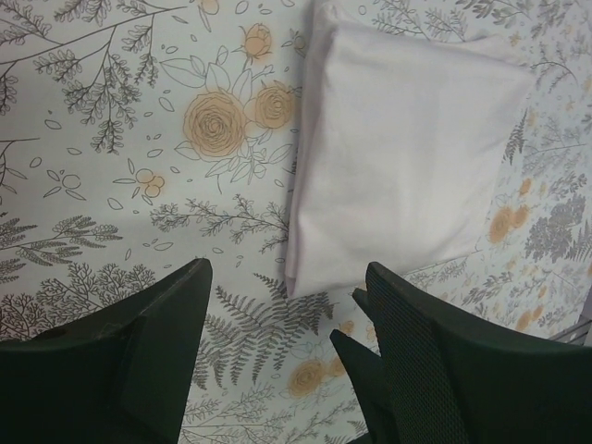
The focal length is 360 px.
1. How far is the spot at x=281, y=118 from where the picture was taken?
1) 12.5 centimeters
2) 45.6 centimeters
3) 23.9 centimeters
3
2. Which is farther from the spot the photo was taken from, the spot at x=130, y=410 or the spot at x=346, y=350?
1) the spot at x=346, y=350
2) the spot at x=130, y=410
1
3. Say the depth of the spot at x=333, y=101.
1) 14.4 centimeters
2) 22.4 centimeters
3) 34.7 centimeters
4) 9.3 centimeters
2
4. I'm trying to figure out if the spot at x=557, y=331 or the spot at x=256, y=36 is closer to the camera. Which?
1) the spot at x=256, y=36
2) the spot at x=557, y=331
1
